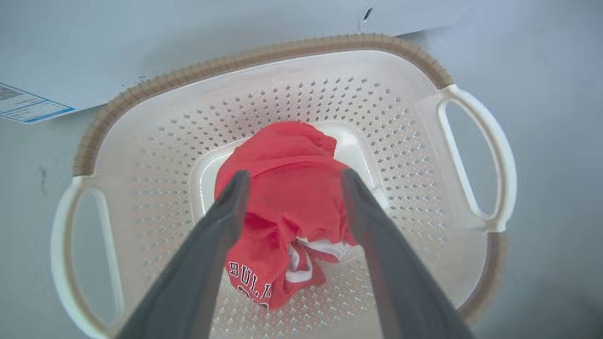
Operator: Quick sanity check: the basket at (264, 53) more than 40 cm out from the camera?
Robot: no
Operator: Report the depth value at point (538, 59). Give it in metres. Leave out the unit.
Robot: 0.348
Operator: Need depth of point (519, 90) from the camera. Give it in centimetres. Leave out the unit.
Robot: 34.3
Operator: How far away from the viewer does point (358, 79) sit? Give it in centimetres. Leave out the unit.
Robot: 23.4
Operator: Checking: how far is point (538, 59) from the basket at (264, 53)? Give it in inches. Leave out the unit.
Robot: 17.7
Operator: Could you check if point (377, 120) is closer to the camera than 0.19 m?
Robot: no
